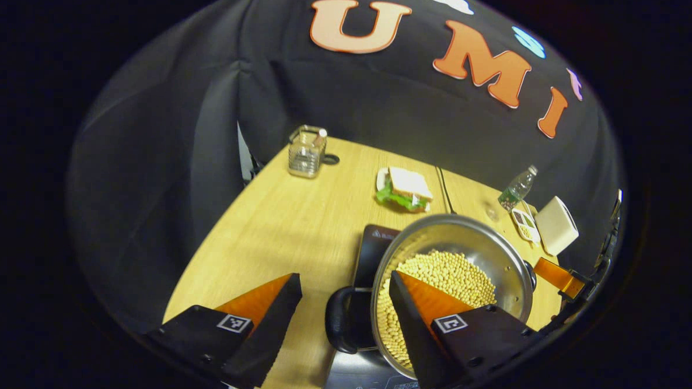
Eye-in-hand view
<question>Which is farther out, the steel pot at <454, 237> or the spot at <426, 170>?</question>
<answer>the spot at <426, 170></answer>
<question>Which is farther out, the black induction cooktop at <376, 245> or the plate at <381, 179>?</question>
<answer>the plate</answer>
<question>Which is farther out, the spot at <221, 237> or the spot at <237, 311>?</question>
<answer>the spot at <221, 237></answer>
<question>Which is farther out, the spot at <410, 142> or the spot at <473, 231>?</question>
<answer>the spot at <410, 142></answer>
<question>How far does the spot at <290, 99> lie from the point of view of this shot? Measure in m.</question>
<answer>0.513 m</answer>
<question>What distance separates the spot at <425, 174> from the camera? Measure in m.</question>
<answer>0.485 m</answer>
